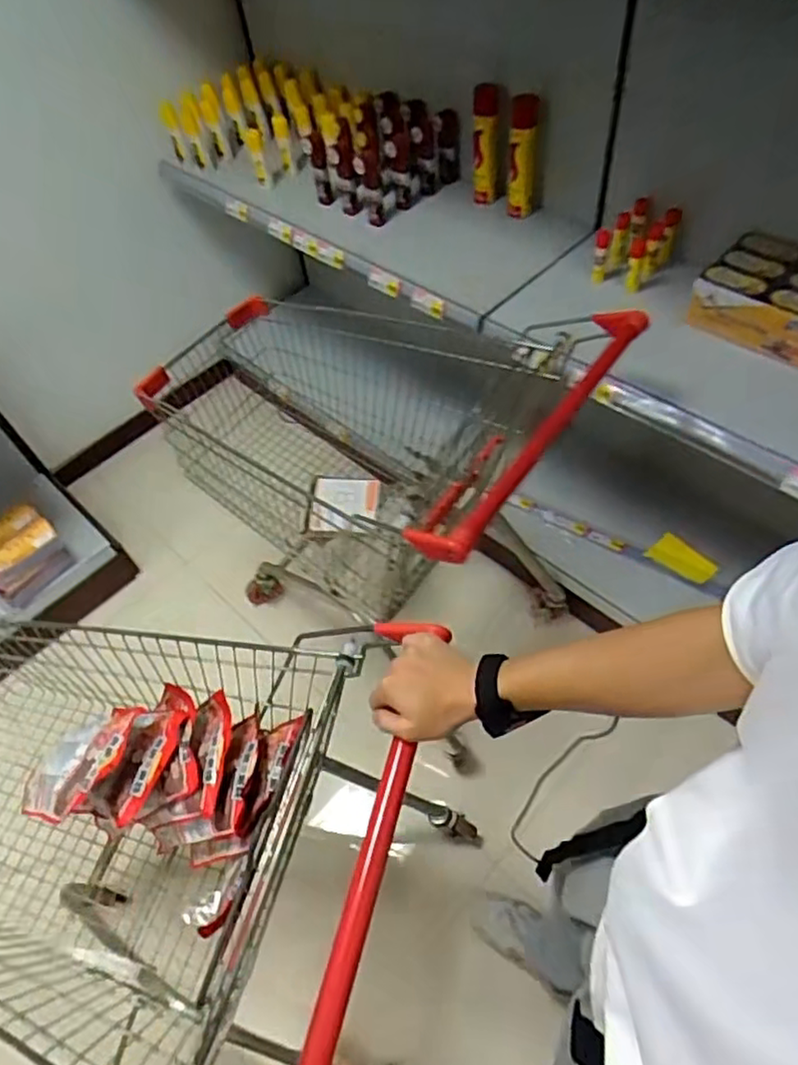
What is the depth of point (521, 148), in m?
1.260
